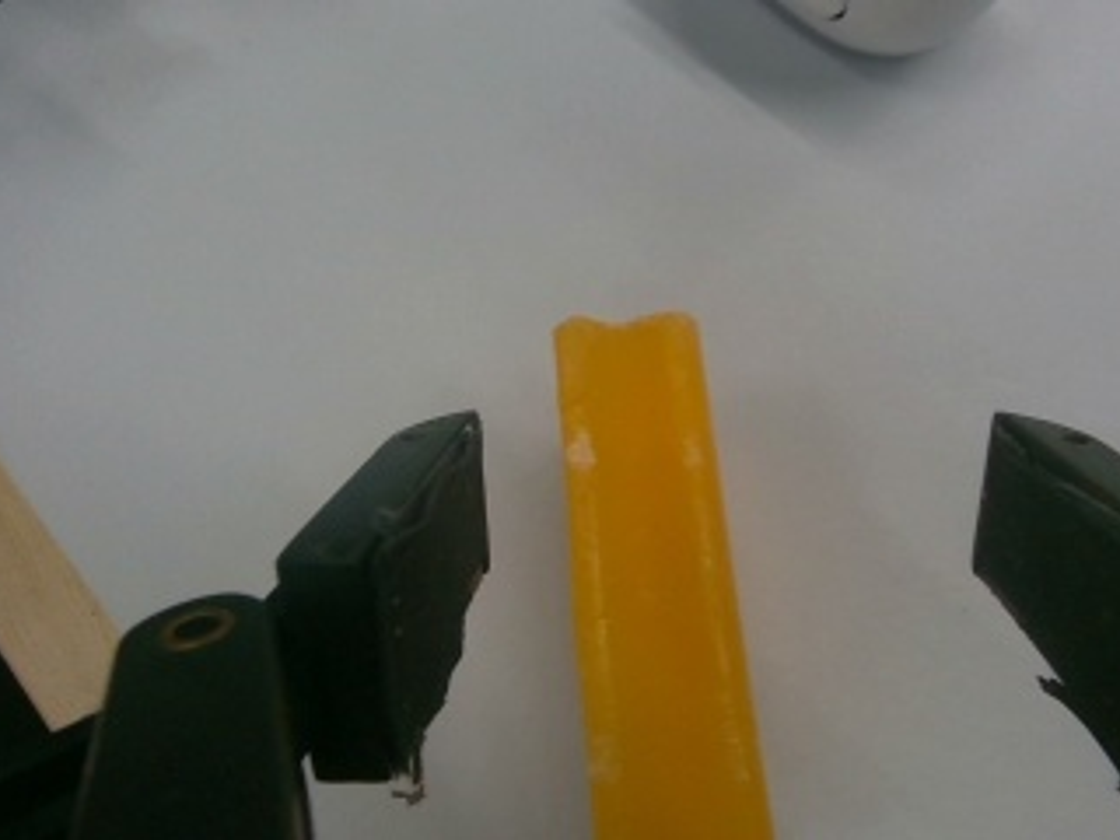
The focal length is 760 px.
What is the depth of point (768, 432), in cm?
20.8
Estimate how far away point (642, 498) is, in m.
0.132
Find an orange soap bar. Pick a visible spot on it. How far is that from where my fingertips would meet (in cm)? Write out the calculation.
Where the fingertips would meet: at (726, 478), depth: about 11.2 cm
Orange soap bar: at (666, 684), depth: about 12.2 cm
Forward = object depth - fingertip depth = 12.2 - 11.2 = 1.0 cm
Right of the fingertips: about -0.9 cm
Down from the fingertips: about 3.4 cm
Straight-line distance = sqrt(forward^2 + right^2 + down^2) = sqrt(1.0^2 + (-0.9)^2 + 3.4^2) = 3.7 cm
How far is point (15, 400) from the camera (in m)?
0.209
